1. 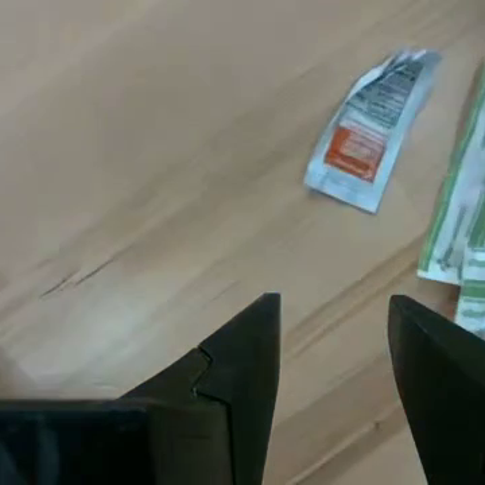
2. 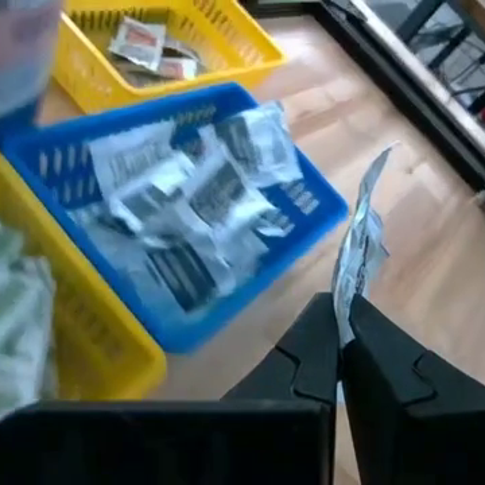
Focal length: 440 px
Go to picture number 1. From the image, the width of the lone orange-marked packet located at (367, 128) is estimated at 2.7 cm.
